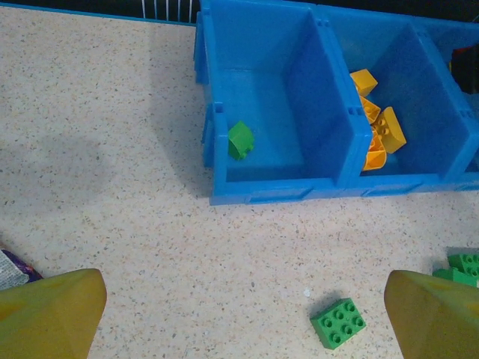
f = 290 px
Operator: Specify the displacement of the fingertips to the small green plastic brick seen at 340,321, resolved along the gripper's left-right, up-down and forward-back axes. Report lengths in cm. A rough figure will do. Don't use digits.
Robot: Right by ten centimetres, then down by twenty centimetres, then forward by fourteen centimetres
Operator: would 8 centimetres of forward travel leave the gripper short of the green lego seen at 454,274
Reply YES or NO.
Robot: YES
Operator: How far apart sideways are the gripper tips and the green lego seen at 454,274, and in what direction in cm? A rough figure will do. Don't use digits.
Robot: Right by twenty-five centimetres
